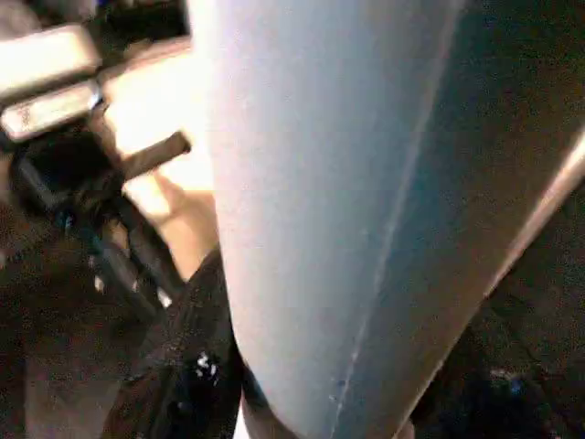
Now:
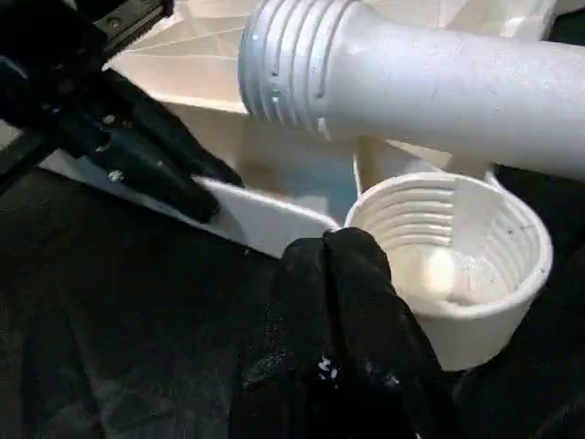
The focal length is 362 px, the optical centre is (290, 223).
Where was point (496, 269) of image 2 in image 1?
out of view
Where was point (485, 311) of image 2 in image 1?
out of view
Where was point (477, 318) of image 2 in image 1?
out of view
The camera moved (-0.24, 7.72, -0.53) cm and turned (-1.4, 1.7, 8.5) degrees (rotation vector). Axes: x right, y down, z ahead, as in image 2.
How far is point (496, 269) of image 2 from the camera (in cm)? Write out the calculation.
Same point in image 1: out of view, so can't triangulate
Estimated depth ≈ 15.7 cm
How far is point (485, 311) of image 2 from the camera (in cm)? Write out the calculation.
Same point in image 1: out of view, so can't triangulate
Estimated depth ≈ 11.9 cm
